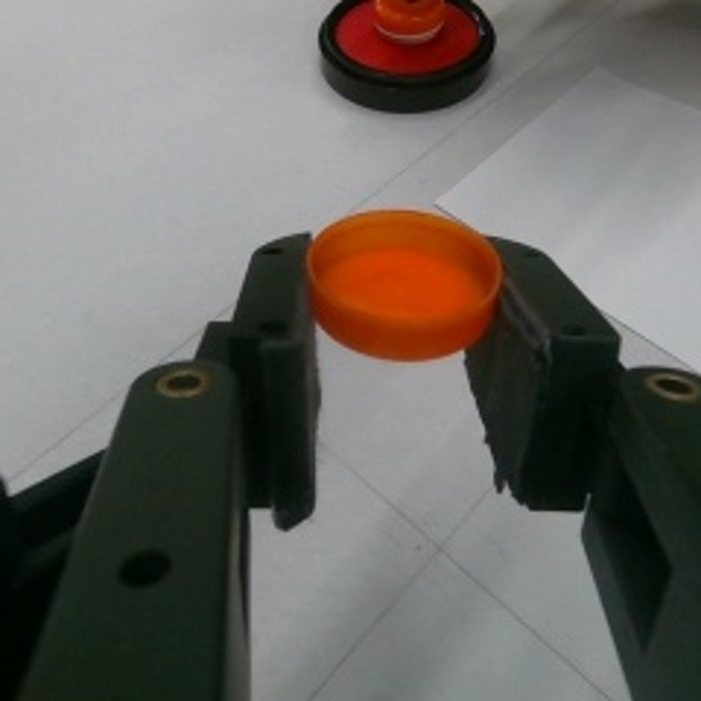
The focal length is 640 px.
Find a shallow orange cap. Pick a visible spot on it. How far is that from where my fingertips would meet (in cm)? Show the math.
Where the fingertips would meet: at (378, 323), depth ≈ 10.8 cm
Shallow orange cap: at (404, 270), depth ≈ 10.7 cm
Ahead = object depth − fingertip depth = 10.7 − 10.8 = -0.1 cm
Right of the fingertips ≈ 0.4 cm
Down from the fingertips ≈ -0.9 cm
Straight-line distance = √(ahead² + right² + down²) = √((-0.1)² + 0.4² + (-0.9)²) = 1.0 cm
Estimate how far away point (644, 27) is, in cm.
26.8
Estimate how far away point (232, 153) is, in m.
0.230
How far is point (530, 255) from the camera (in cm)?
10.6
